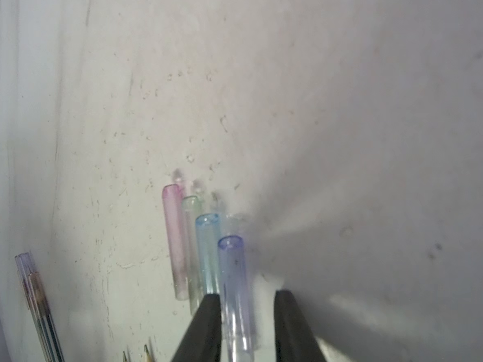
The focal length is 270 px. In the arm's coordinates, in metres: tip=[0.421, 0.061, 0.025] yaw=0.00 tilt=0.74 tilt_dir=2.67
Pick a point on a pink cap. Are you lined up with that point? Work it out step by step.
Pink cap: at (176, 243)
Spot straight below the gripper: (262, 293)
Offset right in the picture ~ -0.041 m
Offset up in the picture ~ 0.009 m
Picture right, in the arm's axes = (cos(yaw), sin(yaw)) = (cos(0.00), sin(0.00)) = (1.000, 0.000)
Picture up, in the arm's axes = (-sin(yaw), cos(yaw)) = (0.000, 1.000)
Move = offset right * picture right + offset up * picture up = -0.041 * (1.000, 0.000) + 0.009 * (0.000, 1.000) = (-0.041, 0.009) m
New position = tip + move = (0.421, 0.061) + (-0.041, 0.009) = (0.380, 0.070) m
Distance to move = sqrt((-0.041)**2 + 0.009**2) = 0.042 m
Lined up (within 0.02 m)? 0.042 >= 0.02, so no
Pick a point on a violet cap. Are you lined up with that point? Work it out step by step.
Violet cap: at (236, 285)
Spot straight below the gripper: (262, 293)
Offset right in the picture ~ -0.009 m
Offset up in the picture ~ 0.001 m
Picture right, in the arm's axes = (cos(yaw), sin(yaw)) = (cos(0.00), sin(0.00)) = (1.000, 0.000)
Picture up, in the arm's axes = (-sin(yaw), cos(yaw)) = (0.000, 1.000)
Move = offset right * picture right + offset up * picture up = -0.009 * (1.000, 0.000) + 0.001 * (0.000, 1.000) = (-0.009, 0.001) m
New position = tip + move = (0.421, 0.061) + (-0.009, 0.001) = (0.412, 0.062) m
Distance to move = sqrt((-0.009)**2 + 0.001**2) = 0.009 m
Lined up (within 0.02 m)? 0.009 < 0.02, so yes
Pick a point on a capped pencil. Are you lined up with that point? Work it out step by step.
Capped pencil: at (34, 285)
Spot straight below the gripper: (262, 293)
Offset right in the picture ~ -0.313 m
Offset up in the picture ~ -0.125 m, after correcting for the viewing angle (in raw pixels, the point is above the landing spot)
Picture right, in the arm's axes = (cos(yaw), sin(yaw)) = (cos(0.00), sin(0.00)) = (1.000, 0.000)
Picture up, in the arm's axes = (-sin(yaw), cos(yaw)) = (0.000, 1.000)
Move = offset right * picture right + offset up * picture up = -0.313 * (1.000, 0.000) + (-0.125) * (0.000, 1.000) = (-0.313, -0.125) m
New position = tip + move = (0.421, 0.061) + (-0.313, -0.125) = (0.108, -0.064) m
Distance to move = sqrt((-0.313)**2 + (-0.125)**2) = 0.337 m
Lined up (within 0.02 m)? 0.337 >= 0.02, so no
